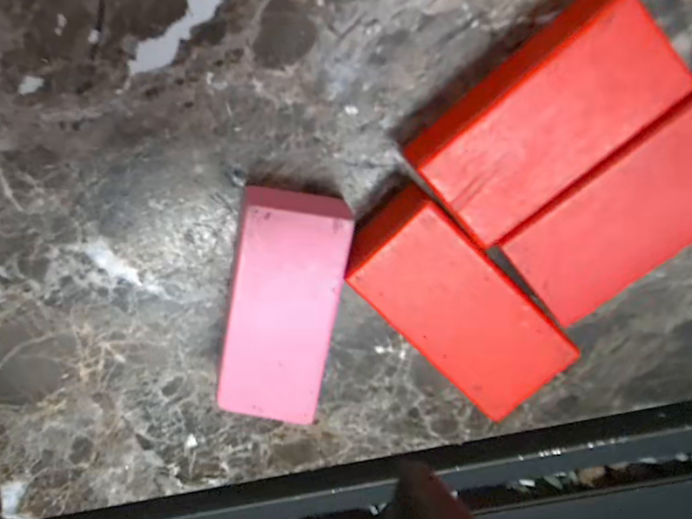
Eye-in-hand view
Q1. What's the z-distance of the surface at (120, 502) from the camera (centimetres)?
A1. ~20.1 centimetres.

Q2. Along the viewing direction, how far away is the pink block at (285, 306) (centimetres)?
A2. ~16.3 centimetres.

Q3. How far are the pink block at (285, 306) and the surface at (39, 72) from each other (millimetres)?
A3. ~90 millimetres.

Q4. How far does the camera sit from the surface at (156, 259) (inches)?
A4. ~6.6 inches.

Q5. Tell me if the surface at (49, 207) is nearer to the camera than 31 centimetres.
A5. Yes.

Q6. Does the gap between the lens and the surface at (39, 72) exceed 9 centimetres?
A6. Yes.

